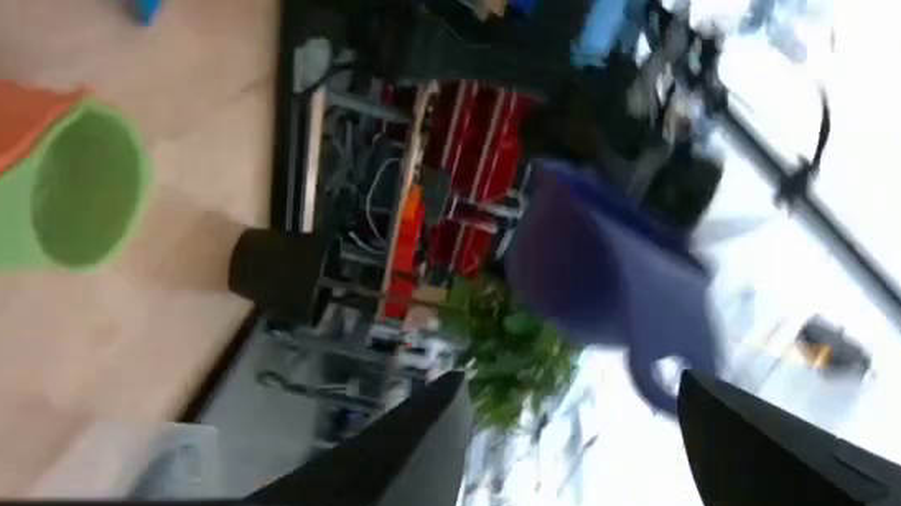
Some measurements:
<question>For alignment with the green cup, what lateral step should the arm take, in inches? Digits only. Use signs: + is right.</question>
<answer>-9.4</answer>
<question>How far does the hand have to reach forward to get level with the green cup, in inches? Digits only.</question>
<answer>6.7</answer>
<question>What's the vertical misalignment between the gripper heading and the green cup, seen in the wrist cam, in inches? Digits only. Count down as positive.</question>
<answer>-0.4</answer>
